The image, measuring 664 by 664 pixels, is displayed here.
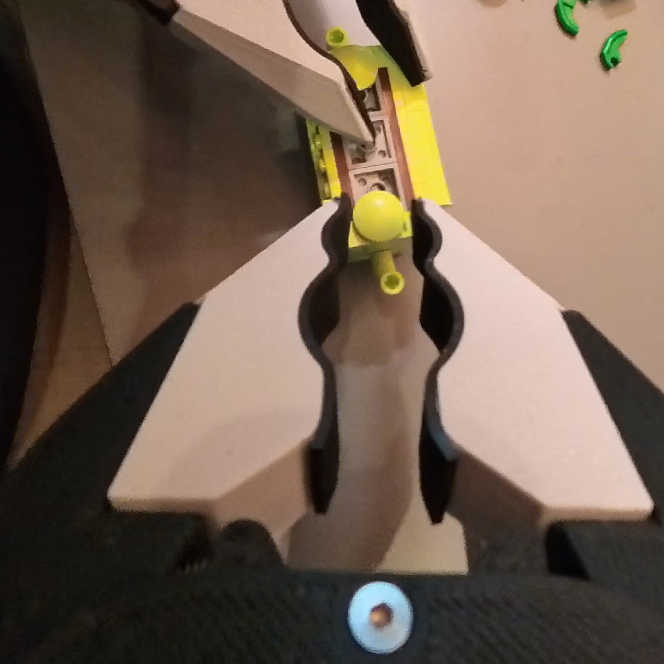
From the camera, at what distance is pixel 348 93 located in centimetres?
14.2

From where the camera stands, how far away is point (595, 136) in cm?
20.0

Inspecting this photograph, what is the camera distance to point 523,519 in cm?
6.7

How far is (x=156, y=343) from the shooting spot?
9.0 centimetres

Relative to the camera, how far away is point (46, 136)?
0.21 metres

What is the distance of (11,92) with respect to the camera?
0.659 ft
